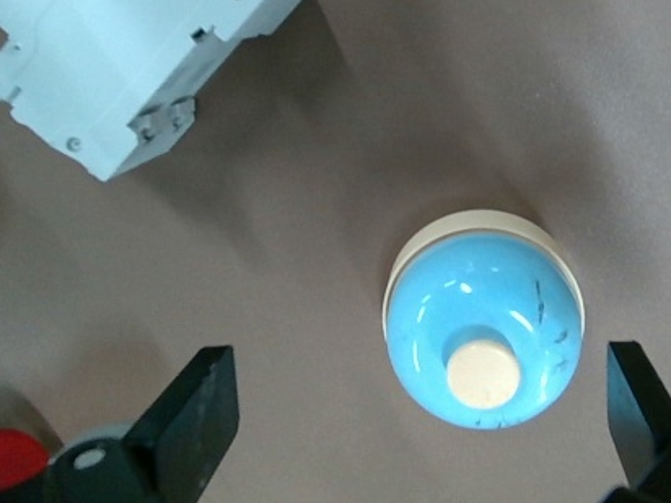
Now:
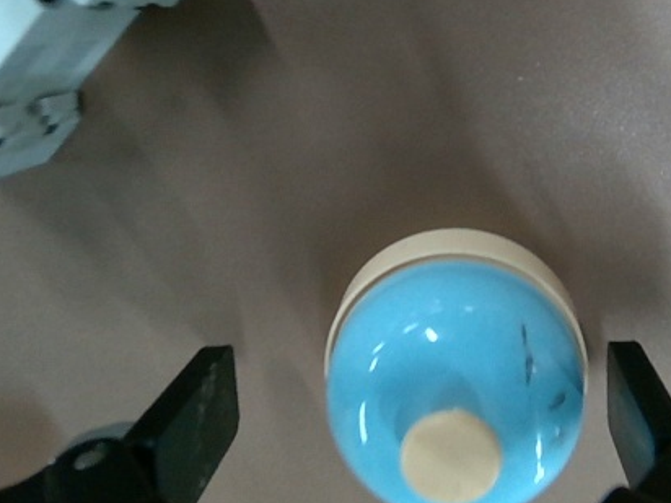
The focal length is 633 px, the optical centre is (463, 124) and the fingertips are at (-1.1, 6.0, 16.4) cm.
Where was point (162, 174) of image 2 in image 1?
[256, 162]
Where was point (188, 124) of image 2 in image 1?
[277, 122]
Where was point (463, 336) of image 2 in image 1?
[491, 289]
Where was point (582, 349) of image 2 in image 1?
[579, 299]
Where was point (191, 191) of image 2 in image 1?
[279, 175]
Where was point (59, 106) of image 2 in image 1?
[185, 110]
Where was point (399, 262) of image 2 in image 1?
[441, 235]
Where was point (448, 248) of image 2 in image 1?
[479, 224]
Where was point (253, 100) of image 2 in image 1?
[327, 104]
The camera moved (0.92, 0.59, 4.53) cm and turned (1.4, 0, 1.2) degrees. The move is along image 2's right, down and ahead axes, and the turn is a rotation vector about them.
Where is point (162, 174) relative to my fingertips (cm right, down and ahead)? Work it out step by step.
In image 1: (256, 162)
Lens distortion: small
Without the rotation = (256, 162) rotated by (-1.4, 0, -1.2) degrees = (257, 182)
Parallax in x = 257 − 162 = 95 px
Pixels from centre = 257 − 463 = -206 px
Depth = (focal length × move right − pixels from centre × move ahead) / parallax = (633 × 0.92 − (-206) × 4.53) / 95 = (582.36 − (-933.18)) / 95 = 1515.54 / 95 = 16.0 cm
Right of the camera = (x − centre x) × depth / focal length = (162 − 463) × 16.0 / 633 = -7.6 cm
Down from the camera = (y − centre y) × depth / focal length = (174 − 124) × 16.0 / 633 = 1.3 cm
Offset = (right, down, depth) − fingertips = (-7.6, 1.3, 16.0) − (-1.1, 6.0, 16.4) = (-6.5, -4.7, -0.4) cm
Is that point where the fingertips would close? no
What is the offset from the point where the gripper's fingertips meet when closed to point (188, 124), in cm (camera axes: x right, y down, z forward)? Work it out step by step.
In image 1: (277, 122)
Lens distortion: small
Without the rotation = (277, 122) rotated by (-1.4, 0, -1.2) degrees = (277, 141)
Parallax in x = 277 − 188 = 89 px
Pixels from centre = 277 − 463 = -186 px
Depth = (focal length × move right − pixels from centre × move ahead) / parallax = (633 × 0.92 − (-186) × 4.53) / 89 = (582.36 − (-842.58)) / 89 = 1424.94 / 89 = 16.0 cm
Right of the camera = (x − centre x) × depth / focal length = (188 − 463) × 16.0 / 633 = -7.0 cm
Down from the camera = (y − centre y) × depth / focal length = (124 − 124) × 16.0 / 633 = 0.0 cm
Offset = (right, down, depth) − fingertips = (-7.0, 0.0, 16.0) − (-1.1, 6.0, 16.4) = (-5.9, -6.0, -0.4) cm
Is that point where the fingertips would close? no
